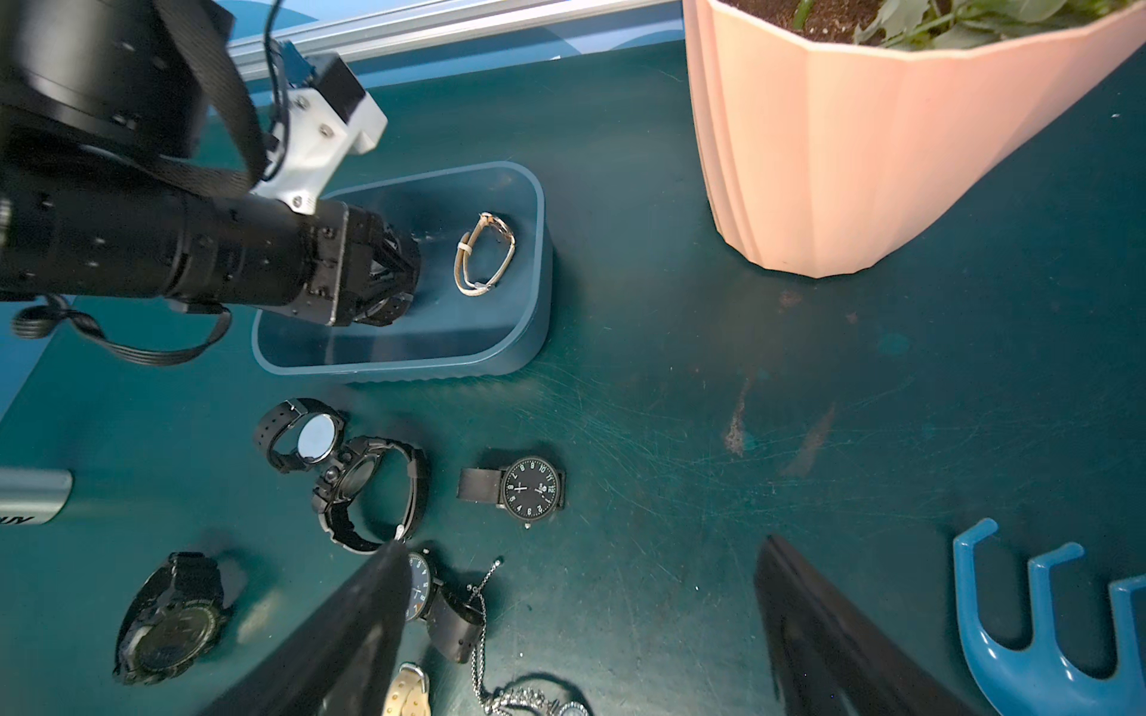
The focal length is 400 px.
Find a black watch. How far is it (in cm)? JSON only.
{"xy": [176, 617], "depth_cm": 28.3}
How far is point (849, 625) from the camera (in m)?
0.071
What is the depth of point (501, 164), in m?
0.324
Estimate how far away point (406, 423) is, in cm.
33.9
